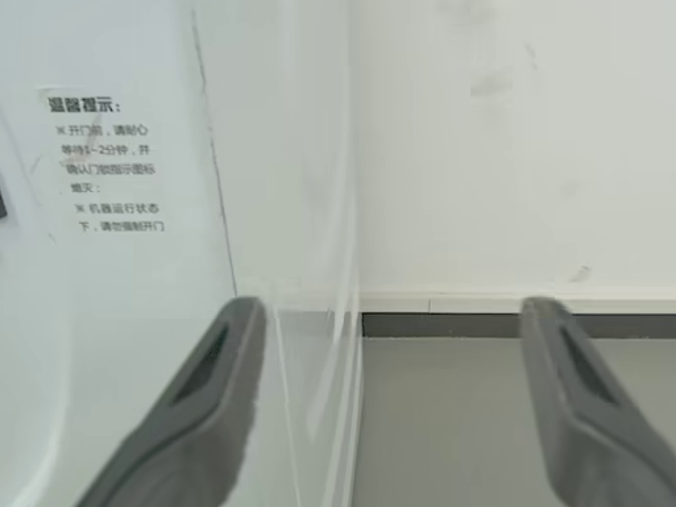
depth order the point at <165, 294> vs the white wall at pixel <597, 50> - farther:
the white wall at pixel <597, 50>
